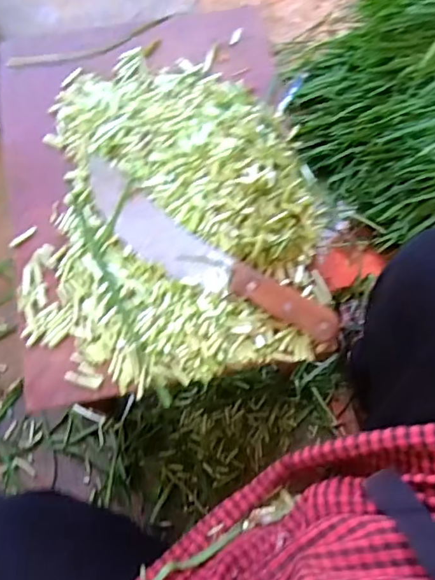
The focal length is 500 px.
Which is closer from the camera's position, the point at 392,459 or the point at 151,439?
the point at 392,459

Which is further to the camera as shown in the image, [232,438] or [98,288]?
[232,438]

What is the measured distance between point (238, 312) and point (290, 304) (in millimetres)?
53

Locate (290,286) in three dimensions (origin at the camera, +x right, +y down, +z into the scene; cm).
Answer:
(7.6, -0.4, 52.5)

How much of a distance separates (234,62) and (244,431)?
512mm

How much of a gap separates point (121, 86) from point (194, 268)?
238 mm

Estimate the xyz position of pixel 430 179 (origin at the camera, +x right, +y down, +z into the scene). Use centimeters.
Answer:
(32.2, -16.6, 75.2)

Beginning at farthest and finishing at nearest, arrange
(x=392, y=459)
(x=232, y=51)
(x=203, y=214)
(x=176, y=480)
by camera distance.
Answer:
(x=176, y=480) → (x=232, y=51) → (x=203, y=214) → (x=392, y=459)

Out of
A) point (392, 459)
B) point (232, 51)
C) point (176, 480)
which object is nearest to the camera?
point (392, 459)

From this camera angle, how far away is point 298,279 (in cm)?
52.7

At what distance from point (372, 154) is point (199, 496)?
59.5 cm

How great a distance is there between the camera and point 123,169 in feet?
1.738

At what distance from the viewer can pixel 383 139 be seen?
0.790 meters

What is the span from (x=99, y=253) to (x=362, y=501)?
34.3cm

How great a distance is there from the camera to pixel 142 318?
50.9 cm

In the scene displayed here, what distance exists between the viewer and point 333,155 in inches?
33.20

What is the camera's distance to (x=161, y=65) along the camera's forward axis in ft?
1.951

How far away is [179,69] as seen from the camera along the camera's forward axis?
1.947ft

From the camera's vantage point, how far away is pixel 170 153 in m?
0.530

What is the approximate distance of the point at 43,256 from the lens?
1.735ft

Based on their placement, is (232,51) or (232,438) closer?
(232,51)

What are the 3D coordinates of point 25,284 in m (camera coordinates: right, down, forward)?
(-0.196, -0.006, 0.518)

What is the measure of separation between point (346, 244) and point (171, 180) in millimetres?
386
